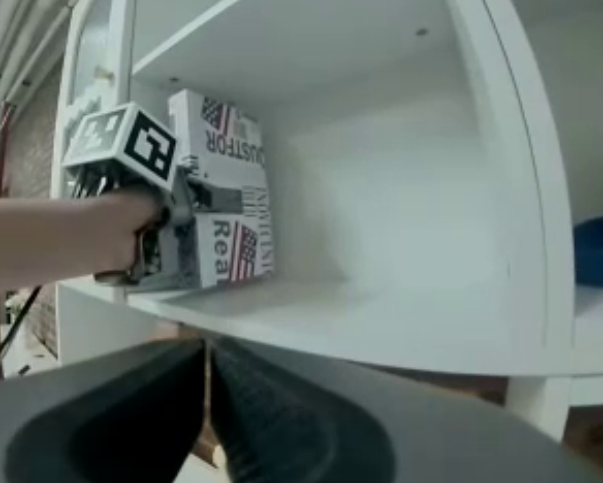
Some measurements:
<question>Is the surface at (248, 261) in front of the surface at (98, 267), as seen from the camera?</question>
<answer>No</answer>
<question>Is the surface at (62, 15) in front of the surface at (91, 34), as seen from the camera?</question>
<answer>No</answer>
<question>Is the surface at (191, 75) in front of the surface at (405, 1), as seen from the camera?</question>
<answer>No</answer>
<question>How far is the surface at (120, 93) located from the surface at (62, 15)? Measure in millimeters. A rough figure will do.</question>
<answer>1487 millimeters</answer>
